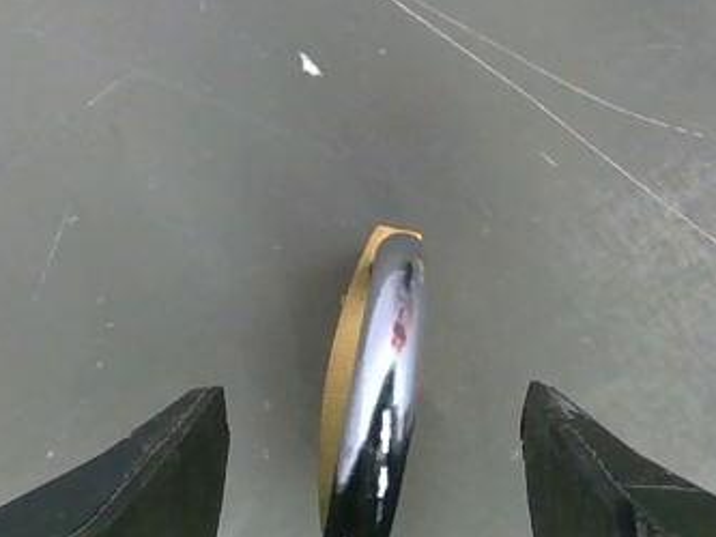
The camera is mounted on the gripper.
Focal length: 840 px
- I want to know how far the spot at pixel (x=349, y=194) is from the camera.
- 0.194 m
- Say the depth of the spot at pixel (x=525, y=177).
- 0.193 m
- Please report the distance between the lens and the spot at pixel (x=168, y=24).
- 0.198 m
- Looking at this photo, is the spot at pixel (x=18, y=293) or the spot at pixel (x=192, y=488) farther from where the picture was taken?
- the spot at pixel (x=18, y=293)
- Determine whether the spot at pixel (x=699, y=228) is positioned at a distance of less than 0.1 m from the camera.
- no
